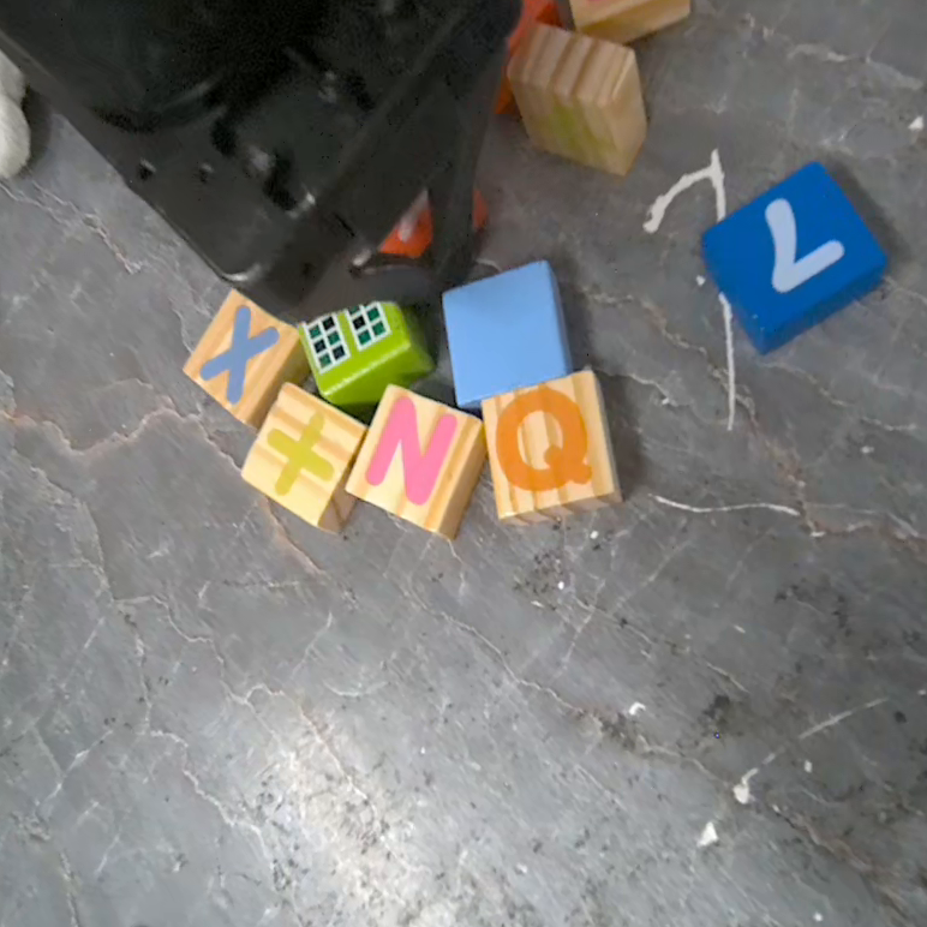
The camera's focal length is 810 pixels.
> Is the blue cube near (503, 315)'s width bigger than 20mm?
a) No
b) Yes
b)
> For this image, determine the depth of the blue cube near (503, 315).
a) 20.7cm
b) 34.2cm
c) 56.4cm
a)
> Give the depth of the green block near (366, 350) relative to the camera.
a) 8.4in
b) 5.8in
a)
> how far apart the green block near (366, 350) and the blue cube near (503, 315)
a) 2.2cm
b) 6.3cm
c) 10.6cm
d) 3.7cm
d)
